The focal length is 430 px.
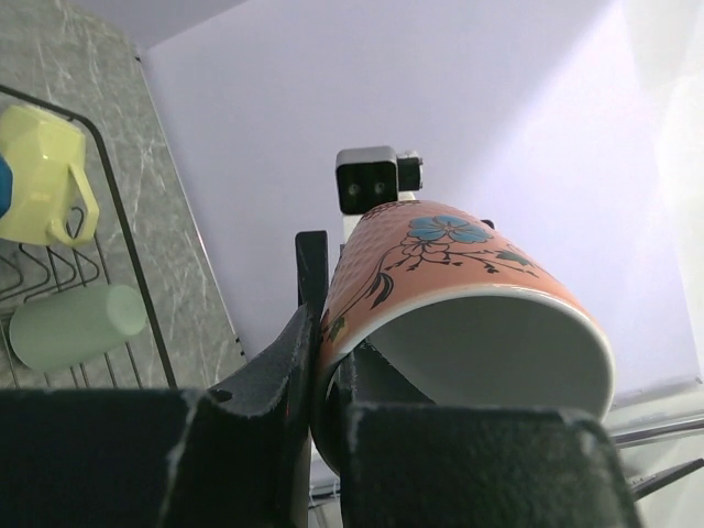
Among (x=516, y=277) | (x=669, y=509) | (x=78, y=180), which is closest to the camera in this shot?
(x=516, y=277)

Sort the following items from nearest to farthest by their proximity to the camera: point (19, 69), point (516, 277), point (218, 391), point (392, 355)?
1. point (218, 391)
2. point (516, 277)
3. point (392, 355)
4. point (19, 69)

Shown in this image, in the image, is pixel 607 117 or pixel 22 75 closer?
pixel 22 75

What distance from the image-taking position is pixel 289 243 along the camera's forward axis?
89.1 centimetres

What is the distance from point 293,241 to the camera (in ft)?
2.920

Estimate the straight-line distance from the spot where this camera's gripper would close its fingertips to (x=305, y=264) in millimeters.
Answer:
121

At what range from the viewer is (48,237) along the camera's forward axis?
0.396 meters

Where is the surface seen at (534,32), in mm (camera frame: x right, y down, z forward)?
(329, -420, 764)

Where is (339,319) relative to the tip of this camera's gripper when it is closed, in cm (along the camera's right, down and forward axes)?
(0.3, -0.4, -3.9)

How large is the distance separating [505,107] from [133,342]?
2.422ft

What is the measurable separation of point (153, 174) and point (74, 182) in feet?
1.278

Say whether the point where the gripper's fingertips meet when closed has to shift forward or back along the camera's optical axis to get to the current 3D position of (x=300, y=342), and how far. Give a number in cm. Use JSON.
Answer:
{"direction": "back", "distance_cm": 4.1}

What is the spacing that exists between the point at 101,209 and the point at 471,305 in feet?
2.016

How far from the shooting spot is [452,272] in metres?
0.103

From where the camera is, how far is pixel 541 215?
81.3 centimetres

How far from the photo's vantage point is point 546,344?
133 millimetres

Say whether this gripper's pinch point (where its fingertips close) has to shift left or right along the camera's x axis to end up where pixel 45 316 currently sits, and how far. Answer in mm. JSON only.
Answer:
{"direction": "left", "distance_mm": 287}

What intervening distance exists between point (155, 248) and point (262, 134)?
318 millimetres

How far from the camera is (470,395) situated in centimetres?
15.4

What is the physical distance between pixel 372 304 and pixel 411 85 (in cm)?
79.2

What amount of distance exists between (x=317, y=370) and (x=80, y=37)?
2.717 ft

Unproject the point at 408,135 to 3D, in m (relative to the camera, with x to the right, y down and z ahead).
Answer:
(0.112, -0.251, 0.826)

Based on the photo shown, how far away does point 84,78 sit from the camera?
2.169ft

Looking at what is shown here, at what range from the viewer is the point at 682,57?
2.405ft

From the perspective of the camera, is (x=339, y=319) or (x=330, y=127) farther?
(x=330, y=127)

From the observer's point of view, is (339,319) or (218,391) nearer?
(218,391)

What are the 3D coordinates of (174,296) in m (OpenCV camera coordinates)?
(-0.295, 0.050, 0.718)
